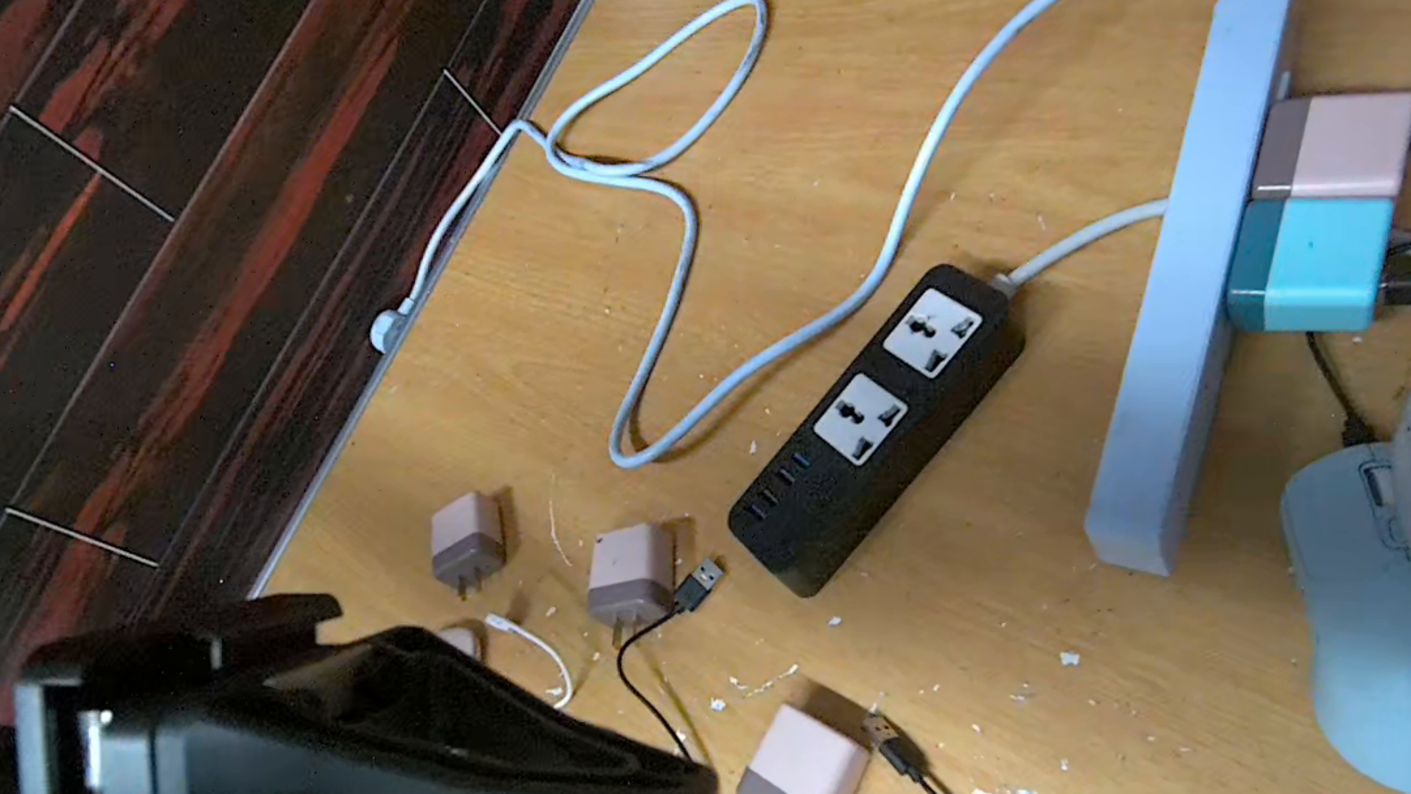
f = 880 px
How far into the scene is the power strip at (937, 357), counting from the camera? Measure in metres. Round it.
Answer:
0.40 metres
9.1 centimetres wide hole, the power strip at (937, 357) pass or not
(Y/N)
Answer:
Y
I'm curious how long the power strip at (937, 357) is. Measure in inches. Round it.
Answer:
6 inches
